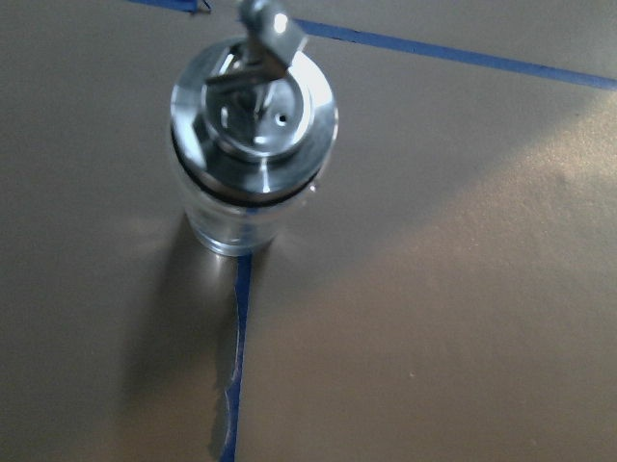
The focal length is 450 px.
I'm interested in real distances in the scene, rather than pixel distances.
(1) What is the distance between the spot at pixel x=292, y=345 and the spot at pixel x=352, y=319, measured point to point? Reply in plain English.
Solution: Estimated: 4.5cm.
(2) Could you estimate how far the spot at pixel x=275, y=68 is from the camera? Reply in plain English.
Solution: It's roughly 12.4cm from the lens.
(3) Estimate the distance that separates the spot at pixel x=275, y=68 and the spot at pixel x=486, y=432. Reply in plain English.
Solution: My estimate is 30.5cm.
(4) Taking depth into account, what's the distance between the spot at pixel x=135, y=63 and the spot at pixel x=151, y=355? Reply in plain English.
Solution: Close to 19.0cm.
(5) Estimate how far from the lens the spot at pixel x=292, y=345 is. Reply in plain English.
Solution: That's 29.6cm.
